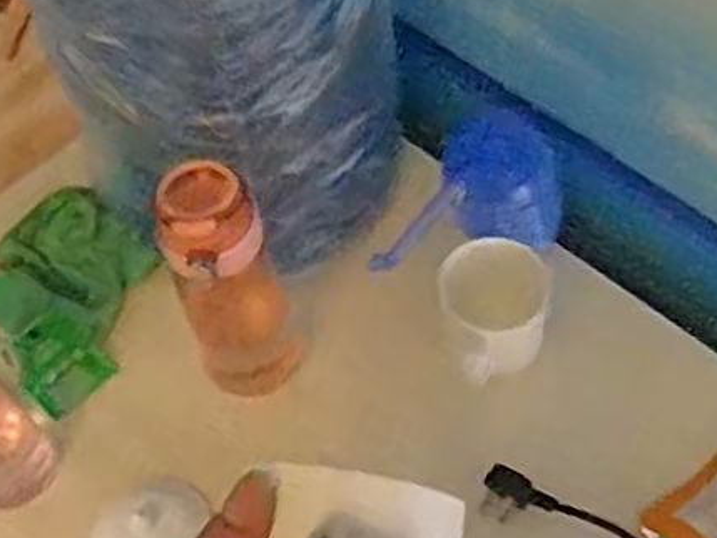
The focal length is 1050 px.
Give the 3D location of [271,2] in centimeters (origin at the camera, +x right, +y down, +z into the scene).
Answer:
(-5.4, -16.8, 66.0)

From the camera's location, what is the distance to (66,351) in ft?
2.936

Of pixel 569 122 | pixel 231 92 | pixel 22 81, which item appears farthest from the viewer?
pixel 22 81

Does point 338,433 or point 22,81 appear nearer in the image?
point 338,433

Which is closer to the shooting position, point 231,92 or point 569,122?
point 231,92

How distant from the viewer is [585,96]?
856 mm

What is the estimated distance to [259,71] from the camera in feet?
2.310

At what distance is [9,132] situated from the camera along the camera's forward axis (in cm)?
172.1

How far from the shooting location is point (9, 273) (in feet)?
3.018

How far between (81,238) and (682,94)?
0.520 m

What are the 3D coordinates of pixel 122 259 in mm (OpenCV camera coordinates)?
(-204, -8, 922)

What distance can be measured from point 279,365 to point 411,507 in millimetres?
501

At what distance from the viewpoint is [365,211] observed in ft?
2.975

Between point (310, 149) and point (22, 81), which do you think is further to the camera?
point (22, 81)

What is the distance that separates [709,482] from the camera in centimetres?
76.2

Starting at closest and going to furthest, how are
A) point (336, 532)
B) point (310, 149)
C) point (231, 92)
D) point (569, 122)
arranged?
point (336, 532)
point (231, 92)
point (310, 149)
point (569, 122)

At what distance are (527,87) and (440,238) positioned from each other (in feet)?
0.490

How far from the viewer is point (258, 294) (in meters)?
0.828

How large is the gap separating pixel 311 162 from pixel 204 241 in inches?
6.14

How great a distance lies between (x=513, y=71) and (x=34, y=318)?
1.500ft

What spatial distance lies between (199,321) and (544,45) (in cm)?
36.1

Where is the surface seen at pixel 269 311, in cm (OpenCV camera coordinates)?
(-6.9, 3.3, 83.0)

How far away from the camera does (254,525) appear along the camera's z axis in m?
0.357
